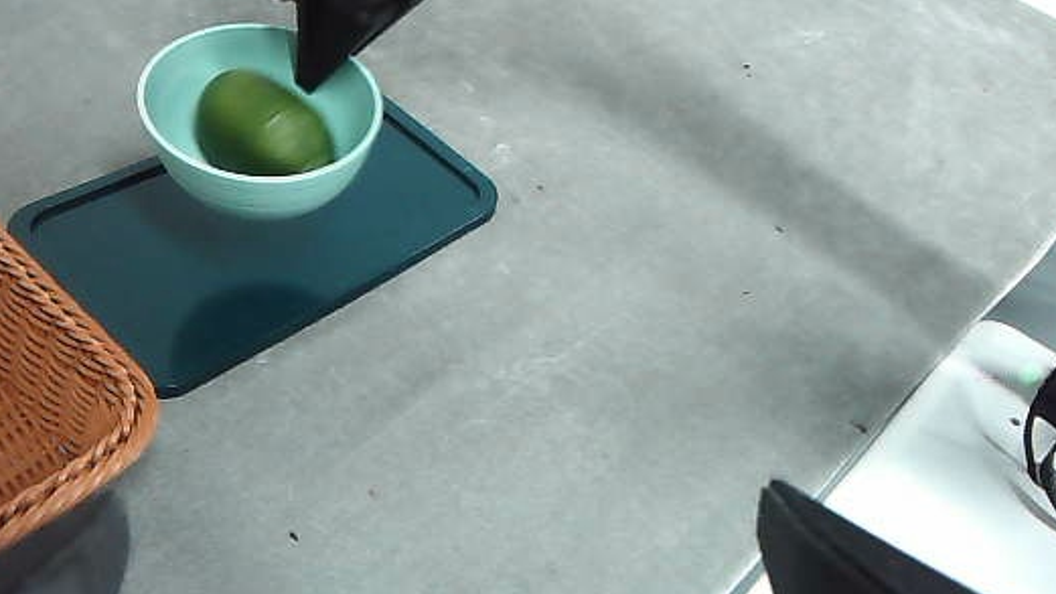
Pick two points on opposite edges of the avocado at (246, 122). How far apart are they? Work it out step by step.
Actual size ≈ 7.2 cm
Endpoints: (195, 122), (325, 122)
Size in pixels = 325 - 195 = 130 px
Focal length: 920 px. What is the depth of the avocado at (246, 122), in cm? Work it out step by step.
Depth = focal length · actual size / size in pixels = 920 · 7.2 / 130 = 51.0 cm
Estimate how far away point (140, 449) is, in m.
0.38
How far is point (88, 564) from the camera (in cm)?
11.1
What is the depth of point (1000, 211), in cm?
67.9
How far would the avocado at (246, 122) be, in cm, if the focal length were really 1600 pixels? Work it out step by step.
Depth = focal length · actual size / size in pixels = 1600 · 7.2 / 130 = 88.6 cm
